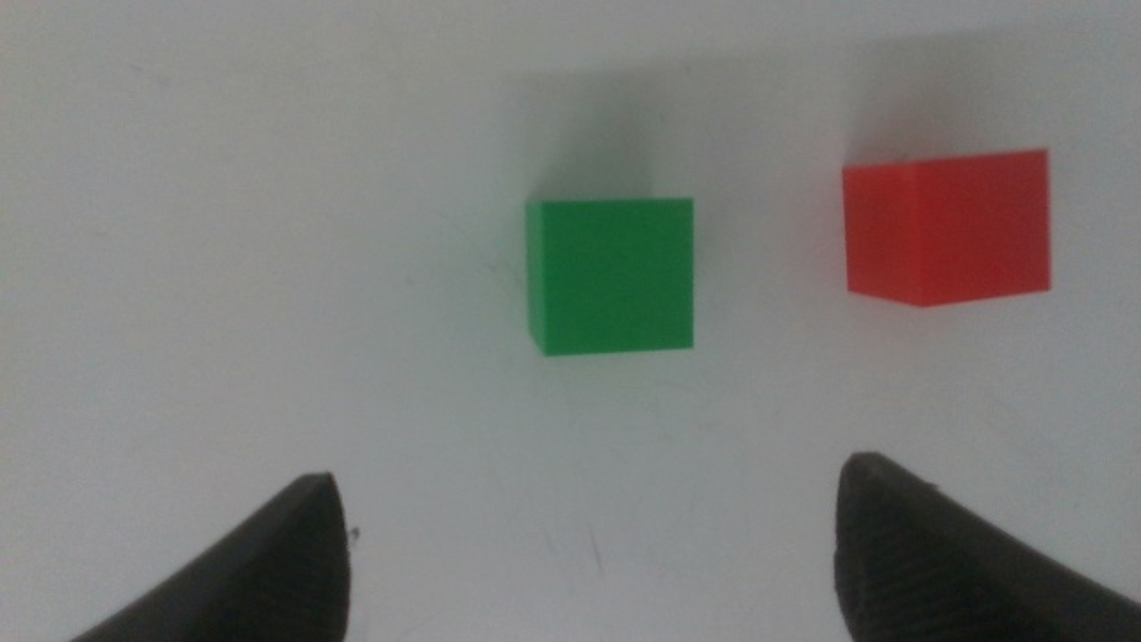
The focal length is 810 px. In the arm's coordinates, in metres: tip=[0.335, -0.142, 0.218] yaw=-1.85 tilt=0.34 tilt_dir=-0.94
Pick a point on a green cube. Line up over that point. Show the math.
Green cube: pixel (608, 246)
Spot straight below the gripper: (477, 362)
Offset right in the image ≈ 0.038 m
Offset up in the image ≈ 0.041 m
Image right, in the arm's axes = (cos(yaw), sin(yaw)) = (cos(-1.85), sin(-1.85)) = (-0.276, -0.961)
Image up, in the arm's axes = (-sin(yaw), cos(yaw)) = (0.961, -0.276)
Move = offset right · image right + offset up · image up = 0.038 · (-0.276, -0.961) + 0.041 · (0.961, -0.276) = (0.029, -0.048) m
Goal = tip + move = (0.335, -0.142) + (0.029, -0.048) = (0.364, -0.190) m
Length of the move = √(0.029² + (-0.048)²) = 0.056 m
Lined up before moving (within 0.02 m)? 0.056 ≥ 0.02, so no
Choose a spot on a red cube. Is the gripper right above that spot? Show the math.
Red cube: pixel (949, 214)
Spot straight below the gripper: (477, 362)
Offset right in the image ≈ 0.144 m
Offset up in the image ≈ 0.048 m
Image right, in the arm's axes = (cos(yaw), sin(yaw)) = (cos(-1.85), sin(-1.85)) = (-0.276, -0.961)
Image up, in the arm's axes = (-sin(yaw), cos(yaw)) = (0.961, -0.276)
Move = offset right · image right + offset up · image up = 0.144 · (-0.276, -0.961) + 0.048 · (0.961, -0.276) = (0.006, -0.152) m
Goal = tip + move = (0.335, -0.142) + (0.006, -0.152) = (0.341, -0.294) m
Length of the move = √(0.006² + (-0.152)²) = 0.152 m
Lined up (within 0.02 m)? 0.152 ≥ 0.02, so no
